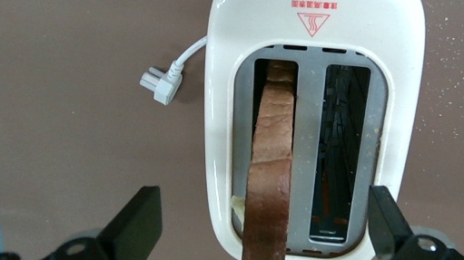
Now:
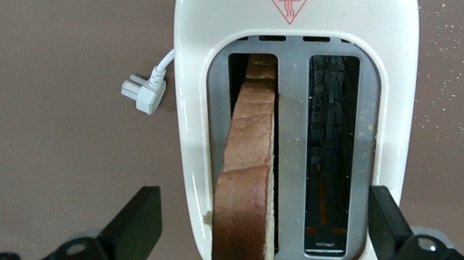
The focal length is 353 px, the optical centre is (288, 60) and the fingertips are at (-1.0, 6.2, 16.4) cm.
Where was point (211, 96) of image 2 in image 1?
[236, 95]
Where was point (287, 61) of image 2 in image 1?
[306, 68]
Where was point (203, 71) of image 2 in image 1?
[232, 73]
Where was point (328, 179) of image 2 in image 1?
[330, 174]
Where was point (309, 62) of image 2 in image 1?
[325, 70]
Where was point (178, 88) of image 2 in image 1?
[207, 87]
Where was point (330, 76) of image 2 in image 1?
[339, 79]
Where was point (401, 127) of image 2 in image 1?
[404, 131]
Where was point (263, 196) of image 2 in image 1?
[287, 184]
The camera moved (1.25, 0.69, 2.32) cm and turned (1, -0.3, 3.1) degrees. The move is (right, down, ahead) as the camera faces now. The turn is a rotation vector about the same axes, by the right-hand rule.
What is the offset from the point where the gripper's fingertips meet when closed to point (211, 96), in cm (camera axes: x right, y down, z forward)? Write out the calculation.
Same point in image 1: (236, 95)
Lens distortion: small
Without the rotation = (236, 95) rotated by (-1, 0.3, -3.1) degrees = (240, 104)
Parallax in x = 240 - 211 = 29 px
Pixels from centre = 240 - 288 = -48 px
Depth = (focal length * move right - pixels from centre * move ahead) / parallax = (353 * 1.25 - (-48) * 2.32) / 29 = (441.25 - (-111.36)) / 29 = 552.61 / 29 = 19.1 cm
Right of the camera = (x - centre x) * depth / focal length = (211 - 288) * 19.1 / 353 = -4.2 cm
Down from the camera = (y - centre y) * depth / focal length = (96 - 60) * 19.1 / 353 = 1.9 cm
From the fingertips = (right, down, depth) - fingertips = (-4.2, 1.9, 19.1) - (-1.0, 6.2, 16.4) = (-3.2, -4.3, 2.7) cm
Between the fingers? no
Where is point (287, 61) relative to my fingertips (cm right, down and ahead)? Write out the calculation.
Same point in image 1: (306, 68)
Lens distortion: small
Without the rotation = (306, 68) rotated by (-1, 0.3, -3.1) degrees = (308, 73)
Parallax in x = 308 - 287 = 21 px
Pixels from centre = 308 - 288 = 20 px
Depth = (focal length * move right - pixels from centre * move ahead) / parallax = (353 * 1.25 - 20 * 2.32) / 21 = (441.25 - 46.4) / 21 = 394.85 / 21 = 18.8 cm
Right of the camera = (x - centre x) * depth / focal length = (287 - 288) * 18.8 / 353 = -0.1 cm
Down from the camera = (y - centre y) * depth / focal length = (61 - 60) * 18.8 / 353 = 0.1 cm
From the fingertips = (right, down, depth) - fingertips = (-0.1, 0.1, 18.8) - (-1.0, 6.2, 16.4) = (0.9, -6.1, 2.4) cm
Between the fingers? no
